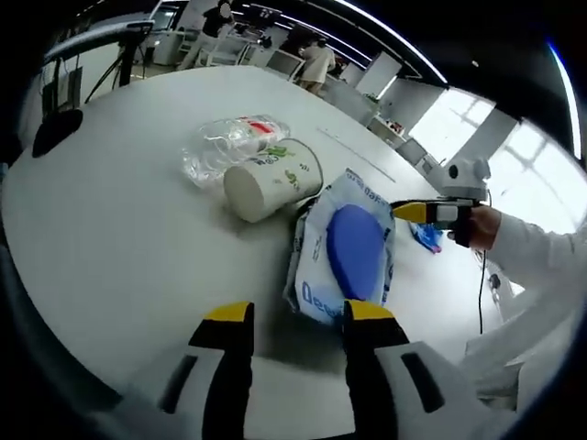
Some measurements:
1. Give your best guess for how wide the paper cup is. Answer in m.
0.052 meters
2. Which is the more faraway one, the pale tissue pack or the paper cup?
the paper cup
